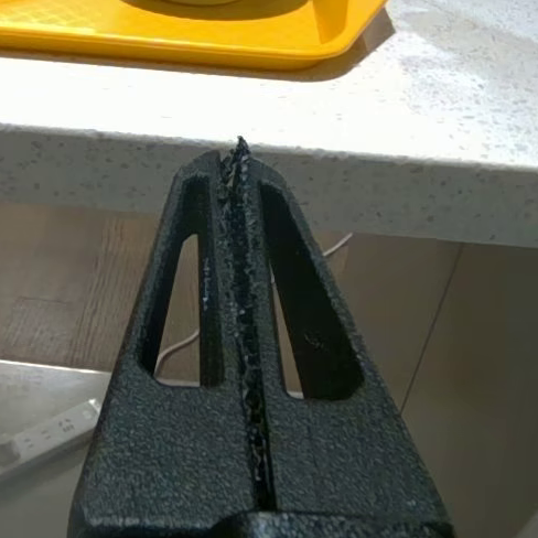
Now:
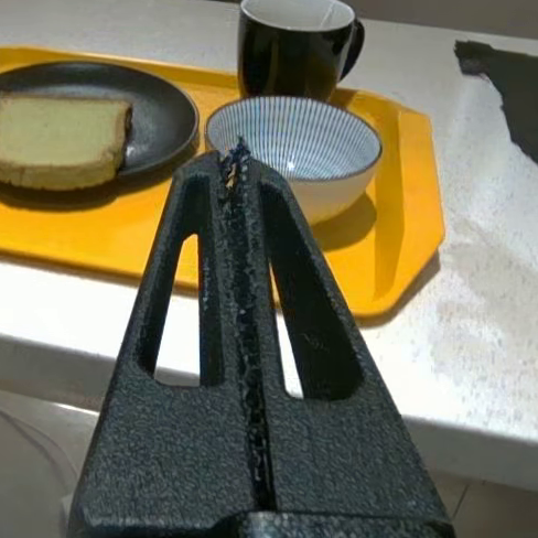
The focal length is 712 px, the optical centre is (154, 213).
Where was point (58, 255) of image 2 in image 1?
out of view
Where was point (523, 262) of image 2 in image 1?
[488, 25]
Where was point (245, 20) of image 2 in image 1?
out of view
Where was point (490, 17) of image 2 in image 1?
out of view
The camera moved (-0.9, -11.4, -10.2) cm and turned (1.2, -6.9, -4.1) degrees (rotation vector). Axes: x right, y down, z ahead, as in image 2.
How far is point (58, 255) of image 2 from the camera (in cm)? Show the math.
Same point in image 1: out of view, so can't triangulate
Estimated depth ≈ 44.1 cm
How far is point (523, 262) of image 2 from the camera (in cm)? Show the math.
Same point in image 1: (488, 25)
Lens distortion: small
Without the rotation = (488, 25) rotated by (-1.2, 6.9, 4.1) degrees = (611, 58)
Disparity in y = 58 − 262 = -204 px
Pixels from centre = 58 − 213 = -155 px
Depth = (focal length × move down − pixels from centre × move ahead) ÷ disparity = (712 × (-11.4) − (-155) × (-10.2)) ÷ (-204) = (-8116.8 − 1581) ÷ (-204) = -9697.8 ÷ (-204) = 47.5 cm
